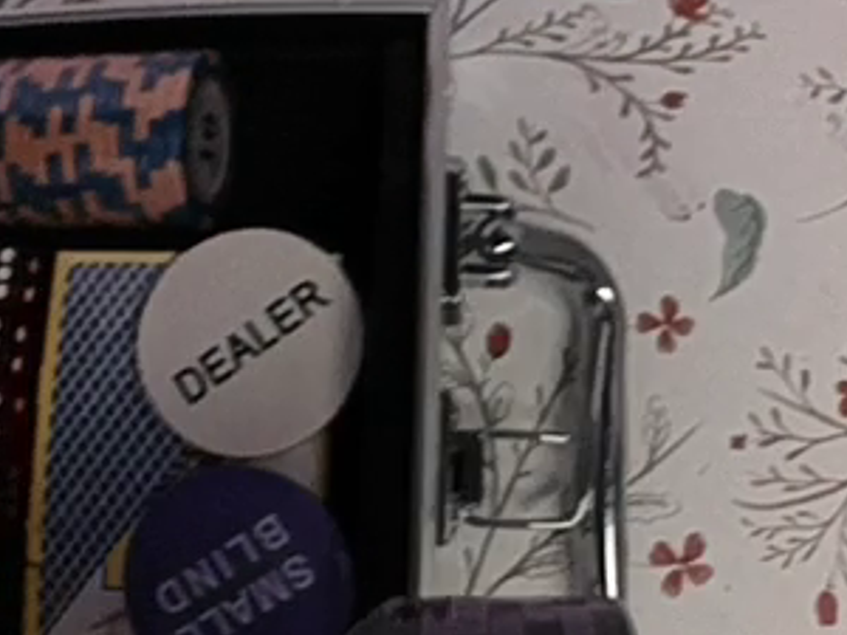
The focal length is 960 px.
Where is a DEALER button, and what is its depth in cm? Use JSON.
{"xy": [261, 340], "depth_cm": 18.5}
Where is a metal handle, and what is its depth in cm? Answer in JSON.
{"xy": [608, 407], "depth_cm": 20.5}
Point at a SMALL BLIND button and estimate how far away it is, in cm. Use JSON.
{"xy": [238, 582], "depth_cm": 17.4}
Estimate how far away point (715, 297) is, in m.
0.221
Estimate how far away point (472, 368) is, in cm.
21.5
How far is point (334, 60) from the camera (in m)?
0.206
